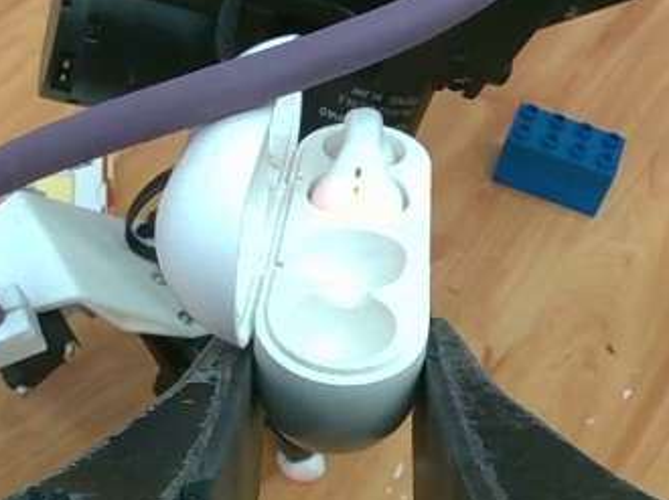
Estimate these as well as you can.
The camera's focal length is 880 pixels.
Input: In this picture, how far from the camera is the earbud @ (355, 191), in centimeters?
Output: approx. 13.1 centimeters
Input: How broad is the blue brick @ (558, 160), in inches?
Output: approx. 2.4 inches
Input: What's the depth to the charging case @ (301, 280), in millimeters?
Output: approx. 121 millimeters
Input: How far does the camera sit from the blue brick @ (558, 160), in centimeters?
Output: approx. 48.9 centimeters
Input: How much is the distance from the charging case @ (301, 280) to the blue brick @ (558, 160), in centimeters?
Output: approx. 39.0 centimeters
